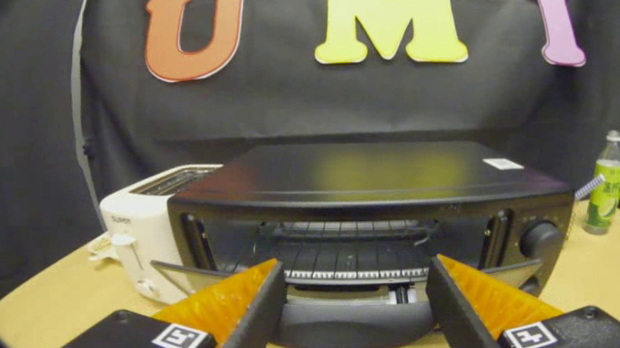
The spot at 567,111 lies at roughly 53.2 centimetres from the camera.
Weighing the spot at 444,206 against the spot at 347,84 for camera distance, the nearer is the spot at 444,206.
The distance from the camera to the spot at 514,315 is 7.6 centimetres.
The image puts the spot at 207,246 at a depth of 23.3 centimetres.
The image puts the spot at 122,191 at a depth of 33.0 centimetres.
